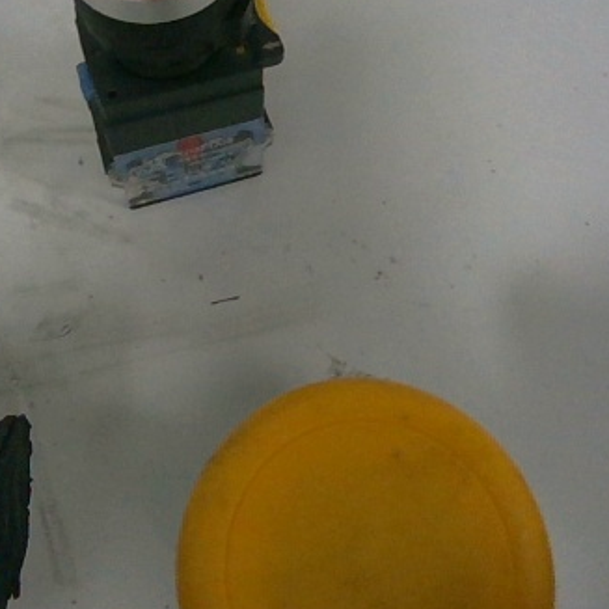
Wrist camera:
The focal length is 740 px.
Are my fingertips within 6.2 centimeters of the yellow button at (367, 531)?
yes

